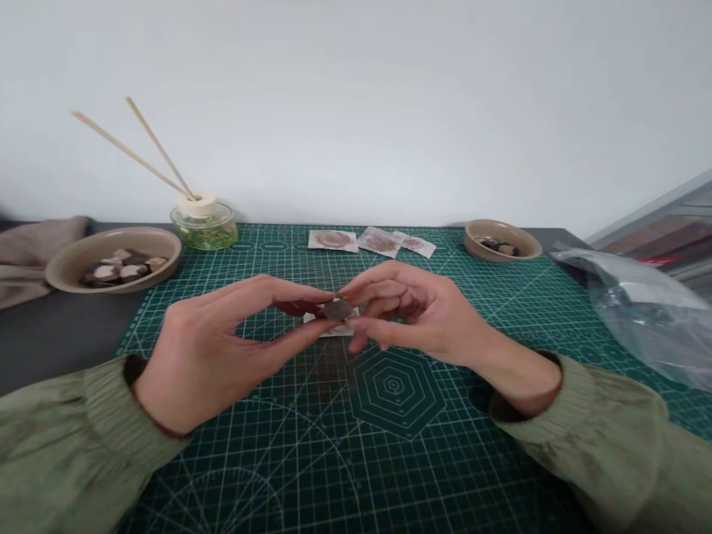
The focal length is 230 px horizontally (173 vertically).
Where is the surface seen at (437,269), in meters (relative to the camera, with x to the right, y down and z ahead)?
(0.118, 0.005, 0.356)

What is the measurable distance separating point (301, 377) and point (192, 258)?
0.749 ft

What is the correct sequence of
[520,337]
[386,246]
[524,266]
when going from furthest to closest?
[524,266] > [386,246] > [520,337]

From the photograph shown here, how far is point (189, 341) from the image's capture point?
0.109 metres

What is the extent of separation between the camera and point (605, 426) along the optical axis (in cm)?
16.5

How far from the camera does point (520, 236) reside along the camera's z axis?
39.3 cm

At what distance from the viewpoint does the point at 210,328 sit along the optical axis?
113 millimetres

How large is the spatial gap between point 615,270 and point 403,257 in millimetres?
305

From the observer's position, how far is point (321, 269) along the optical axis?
1.009 feet

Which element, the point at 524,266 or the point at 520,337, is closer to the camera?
the point at 520,337

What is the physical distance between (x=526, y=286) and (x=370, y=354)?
27.6 cm

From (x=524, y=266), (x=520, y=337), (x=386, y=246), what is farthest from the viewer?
(x=524, y=266)

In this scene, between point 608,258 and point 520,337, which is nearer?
point 520,337

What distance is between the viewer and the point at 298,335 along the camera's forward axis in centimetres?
15.5

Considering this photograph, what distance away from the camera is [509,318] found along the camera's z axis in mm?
310

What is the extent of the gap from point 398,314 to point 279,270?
0.164 meters

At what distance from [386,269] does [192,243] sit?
26.0cm

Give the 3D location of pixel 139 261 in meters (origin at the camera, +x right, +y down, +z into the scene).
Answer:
(-0.249, -0.008, 0.240)

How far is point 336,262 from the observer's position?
1.057 ft

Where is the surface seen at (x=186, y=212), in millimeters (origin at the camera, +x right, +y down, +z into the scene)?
(-200, -85, 252)

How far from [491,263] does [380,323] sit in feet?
0.983

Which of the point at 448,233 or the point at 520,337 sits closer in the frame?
the point at 520,337

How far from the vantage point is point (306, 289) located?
15.1 centimetres
